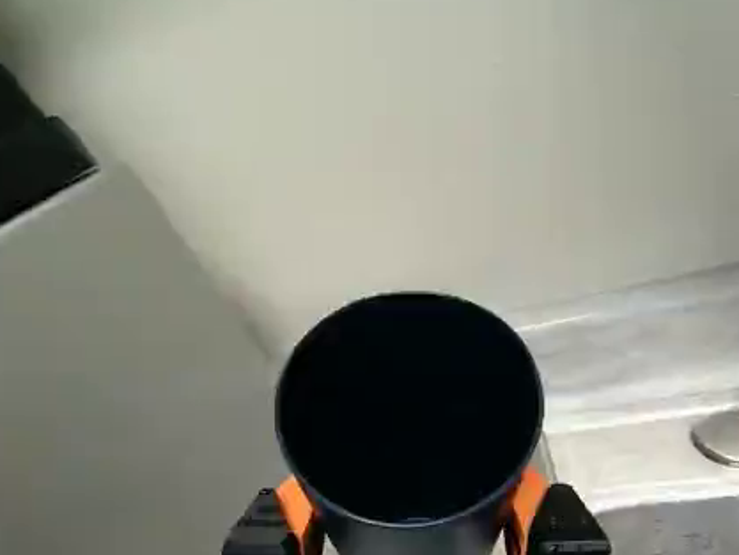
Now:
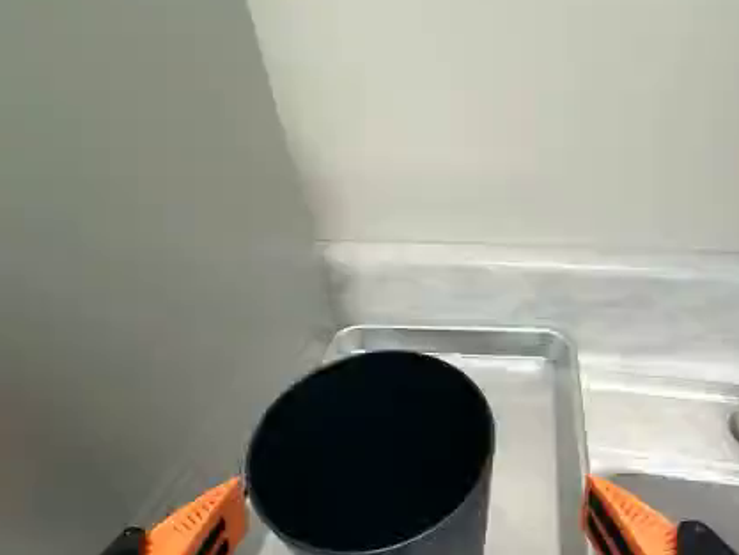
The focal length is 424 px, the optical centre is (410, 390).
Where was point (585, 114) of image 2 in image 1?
[479, 210]
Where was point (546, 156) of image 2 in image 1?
[458, 249]
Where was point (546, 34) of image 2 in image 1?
[425, 161]
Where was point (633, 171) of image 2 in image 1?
[536, 242]
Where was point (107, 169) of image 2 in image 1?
[83, 406]
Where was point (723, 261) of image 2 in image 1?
[642, 293]
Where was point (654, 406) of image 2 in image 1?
[622, 436]
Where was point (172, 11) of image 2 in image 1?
[108, 255]
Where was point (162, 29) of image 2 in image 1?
[103, 274]
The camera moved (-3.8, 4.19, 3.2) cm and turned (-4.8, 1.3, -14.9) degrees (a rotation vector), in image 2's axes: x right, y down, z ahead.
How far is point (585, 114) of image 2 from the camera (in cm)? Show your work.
Same point in image 1: (479, 210)
Lens distortion: small
Corrected for the turn = (479, 210) rotated by (4.8, -1.3, 14.9) degrees = (522, 192)
Shift in y = 192 - 114 = 78 px
Pixels from centre = 192 - 390 = -198 px
Depth = (focal length × move down - pixels from centre × move ahead) / shift = (424 × 4.19 - (-198) × 3.2) / 78 = (1776.56 - (-633.6)) / 78 = 2410.16 / 78 = 30.9 cm
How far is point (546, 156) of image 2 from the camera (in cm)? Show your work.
Same point in image 1: (458, 249)
Lens distortion: small
Corrected for the turn = (458, 249) rotated by (4.8, -1.3, 14.9) degrees = (490, 226)
Shift in y = 226 - 156 = 70 px
Pixels from centre = 226 - 390 = -164 px
Depth = (focal length × move down - pixels from centre × move ahead) / shift = (424 × 4.19 - (-164) × 3.2) / 70 = (1776.56 - (-524.8)) / 70 = 2301.36 / 70 = 32.9 cm
